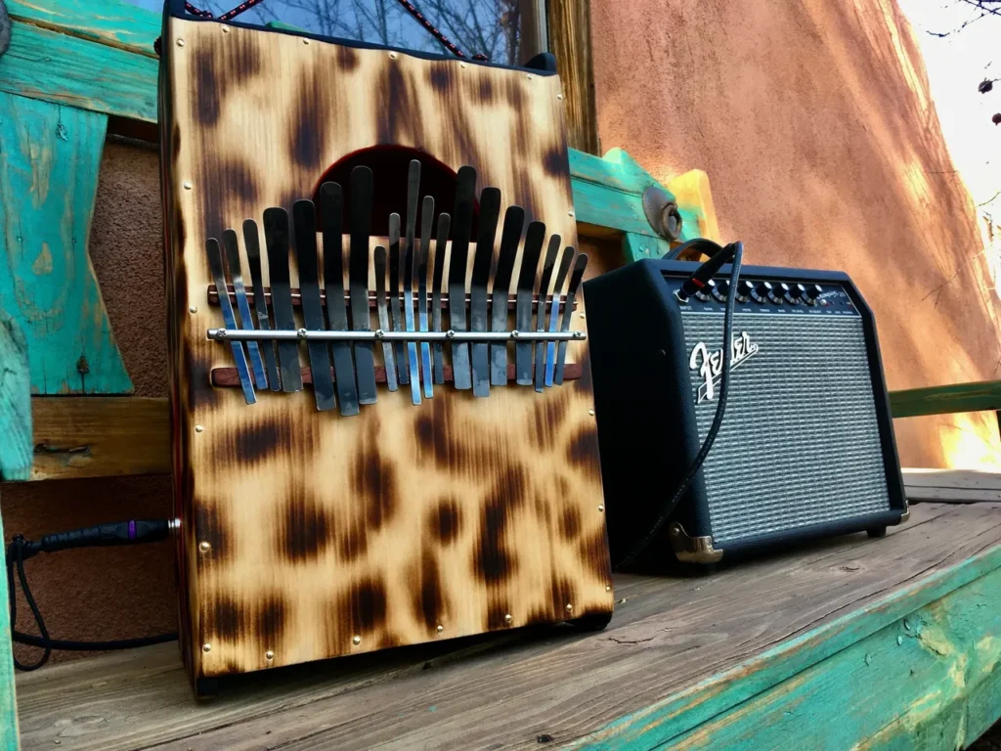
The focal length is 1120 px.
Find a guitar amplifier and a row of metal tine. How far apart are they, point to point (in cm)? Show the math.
Guitar amplifier: at (766, 422), depth ≈ 114.9 cm
Row of metal tine: at (399, 298), depth ≈ 85.4 cm
Offset in the image plane ≈ 36.8 cm
Depth offset = 114.9 - 85.4 = 29.5 cm
Total distance = √(offset in the image plane² + depth offset²) = √(36.8² + 29.5²) = 47.2 cm
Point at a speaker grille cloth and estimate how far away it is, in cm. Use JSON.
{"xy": [791, 425], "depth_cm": 117.0}
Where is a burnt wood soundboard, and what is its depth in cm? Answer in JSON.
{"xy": [395, 462], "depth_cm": 83.9}
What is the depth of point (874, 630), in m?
0.894
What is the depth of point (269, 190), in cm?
83.7
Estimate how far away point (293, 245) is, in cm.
82.1
